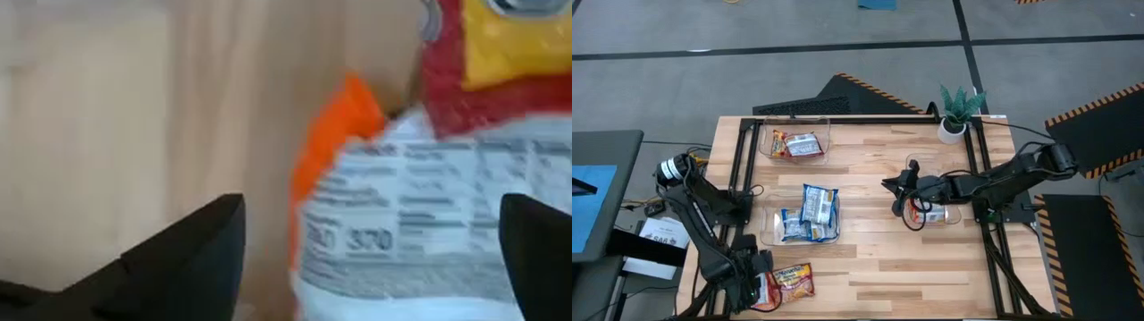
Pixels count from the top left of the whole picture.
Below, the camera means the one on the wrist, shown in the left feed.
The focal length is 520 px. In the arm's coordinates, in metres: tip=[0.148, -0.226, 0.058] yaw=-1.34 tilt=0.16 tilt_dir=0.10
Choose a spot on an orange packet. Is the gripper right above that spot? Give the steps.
Orange packet: at (424, 244)
Going straight down, the gripper lands at: (362, 185)
Error right in the image ≈ 0.017 m
Error up in the image ≈ -0.016 m
Image right, in the arm's axes = (cos(yaw), sin(yaw)) = (cos(-1.34), sin(-1.34)) = (0.229, -0.973)
Image up, in the arm's axes = (-sin(yaw), cos(yaw)) = (0.973, 0.229)
Move = error right · image right + error up · image up = 0.017 · (0.229, -0.973) + (-0.016) · (0.973, 0.229) = (-0.012, -0.020) m
New position = tip + move = (0.148, -0.226) + (-0.012, -0.020) = (0.136, -0.246) m
Length of the move = √((-0.012)² + (-0.020)²) = 0.023 m
Lined up (within 0.02 m)? 0.023 ≥ 0.02, so no
